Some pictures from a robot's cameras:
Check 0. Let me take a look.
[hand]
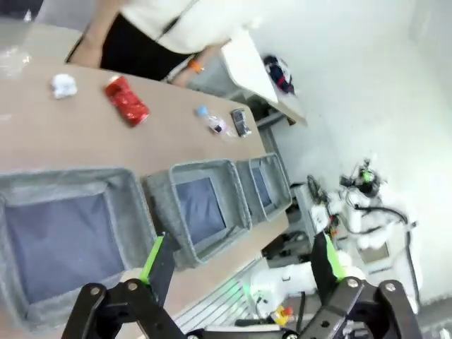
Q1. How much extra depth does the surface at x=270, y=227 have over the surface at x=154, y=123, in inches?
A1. 13.5

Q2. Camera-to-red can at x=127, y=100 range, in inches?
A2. 21.2

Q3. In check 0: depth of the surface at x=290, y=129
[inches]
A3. 152.7

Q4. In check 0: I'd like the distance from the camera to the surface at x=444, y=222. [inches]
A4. 103.9

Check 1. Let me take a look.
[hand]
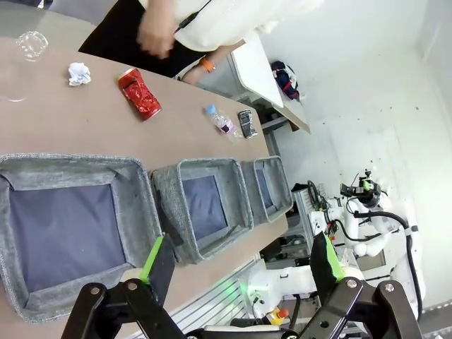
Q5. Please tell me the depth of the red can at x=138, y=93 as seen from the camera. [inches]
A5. 21.5

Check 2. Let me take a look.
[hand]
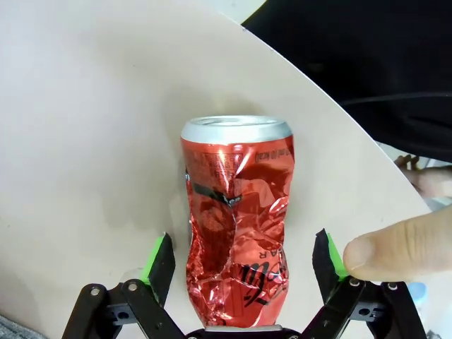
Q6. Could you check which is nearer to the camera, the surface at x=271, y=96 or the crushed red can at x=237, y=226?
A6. crushed red can at x=237, y=226

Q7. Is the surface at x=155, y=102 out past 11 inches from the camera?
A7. Nope

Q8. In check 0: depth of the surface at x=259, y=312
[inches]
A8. 37.5

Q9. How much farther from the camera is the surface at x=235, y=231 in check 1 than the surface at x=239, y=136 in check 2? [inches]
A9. 24.6

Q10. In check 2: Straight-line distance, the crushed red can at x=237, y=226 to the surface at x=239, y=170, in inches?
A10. 1.1

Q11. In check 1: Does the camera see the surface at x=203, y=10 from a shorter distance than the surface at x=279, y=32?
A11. Yep

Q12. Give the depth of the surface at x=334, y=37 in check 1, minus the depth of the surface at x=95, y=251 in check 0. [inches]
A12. 86.2

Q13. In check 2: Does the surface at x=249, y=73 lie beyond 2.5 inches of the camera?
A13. Yep

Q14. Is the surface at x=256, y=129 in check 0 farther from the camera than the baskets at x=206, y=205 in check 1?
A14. Yep

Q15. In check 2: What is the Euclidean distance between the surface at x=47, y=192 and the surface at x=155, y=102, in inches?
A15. 3.3

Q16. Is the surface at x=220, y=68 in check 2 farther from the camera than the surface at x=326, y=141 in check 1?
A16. Nope

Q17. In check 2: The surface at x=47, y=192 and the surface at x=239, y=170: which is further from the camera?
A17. surface at x=47, y=192

